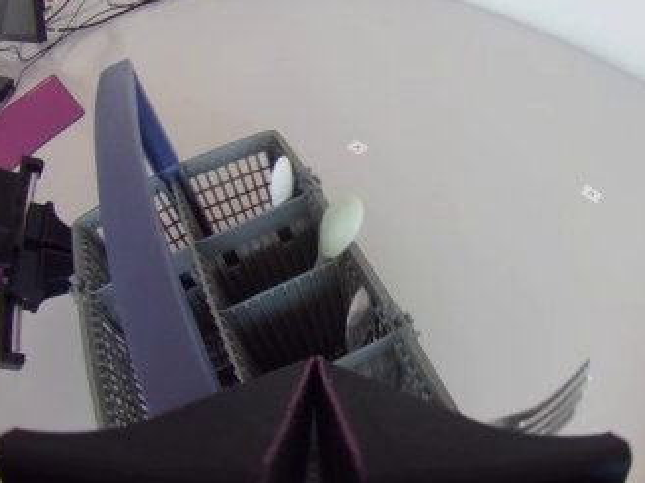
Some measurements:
Under 10 centimetres from the camera, the basket near 200,257? -> no
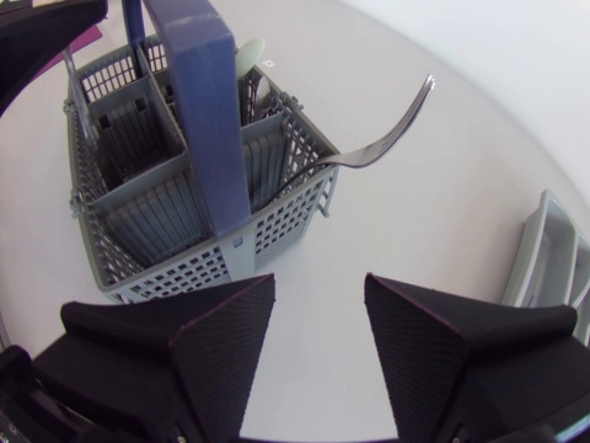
Under 18 centimetres from the camera, the organizer near 552,266? -> no
